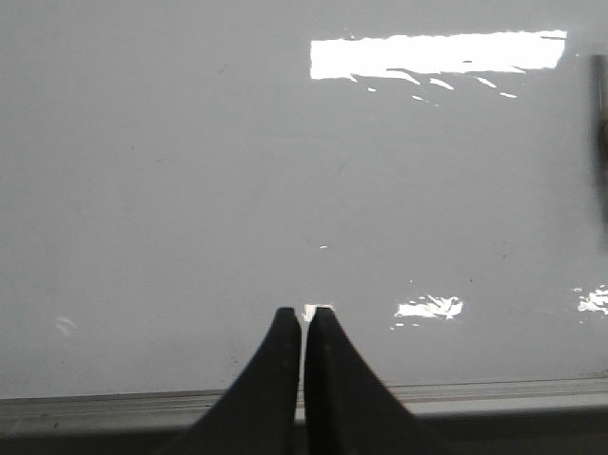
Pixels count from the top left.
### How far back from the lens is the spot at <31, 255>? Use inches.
Depth: 10.2 inches.

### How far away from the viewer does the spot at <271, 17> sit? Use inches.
It's 11.6 inches away.

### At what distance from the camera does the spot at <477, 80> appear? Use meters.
Looks like 0.295 meters.

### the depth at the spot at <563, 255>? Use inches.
Its depth is about 10.8 inches.

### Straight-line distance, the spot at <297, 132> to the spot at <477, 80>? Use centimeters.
They're about 12.0 centimeters apart.

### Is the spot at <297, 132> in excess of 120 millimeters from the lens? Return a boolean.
True

